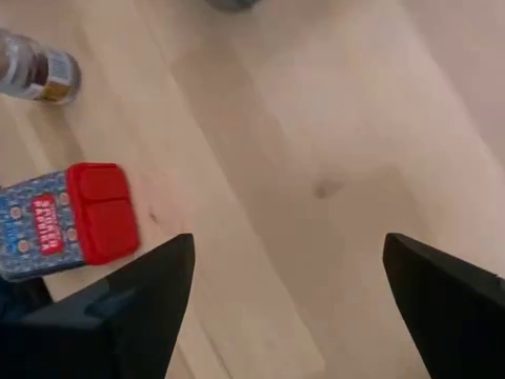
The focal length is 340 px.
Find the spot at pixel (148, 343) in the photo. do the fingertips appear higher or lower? higher
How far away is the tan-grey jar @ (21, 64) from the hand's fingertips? 8.5 inches
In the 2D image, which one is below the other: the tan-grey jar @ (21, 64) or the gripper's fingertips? the gripper's fingertips
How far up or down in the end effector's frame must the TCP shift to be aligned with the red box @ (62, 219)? down by 1.5 inches
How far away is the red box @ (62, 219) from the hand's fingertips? 6.9 inches
